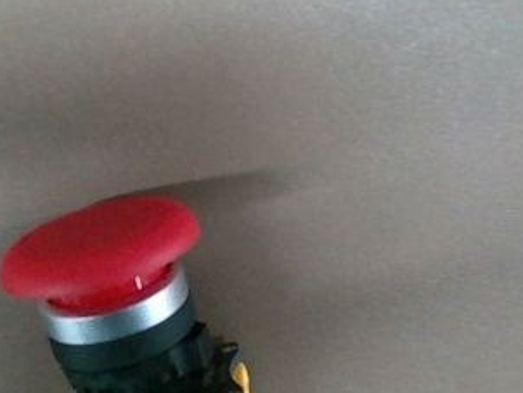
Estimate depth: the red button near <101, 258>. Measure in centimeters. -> 12.4 cm
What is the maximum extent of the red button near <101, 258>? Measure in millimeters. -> 38 mm
